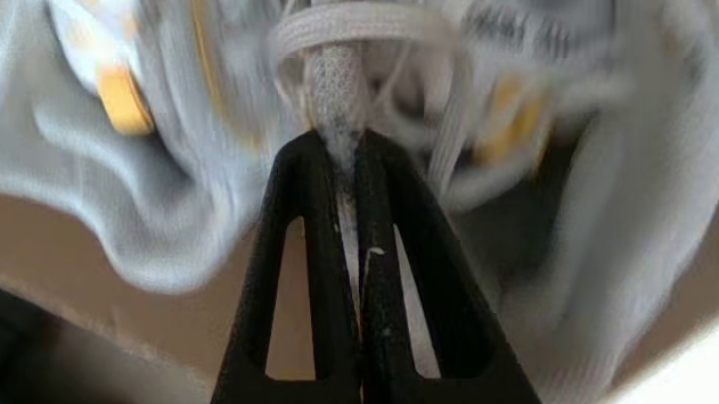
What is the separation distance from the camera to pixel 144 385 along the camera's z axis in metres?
0.49

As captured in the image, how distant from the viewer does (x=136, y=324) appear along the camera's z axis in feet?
0.78

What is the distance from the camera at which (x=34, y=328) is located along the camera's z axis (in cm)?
38.1

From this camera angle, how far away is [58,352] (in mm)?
480

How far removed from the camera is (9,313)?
0.37 m

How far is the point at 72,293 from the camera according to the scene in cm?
23.7

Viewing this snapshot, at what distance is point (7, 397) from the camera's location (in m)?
0.37
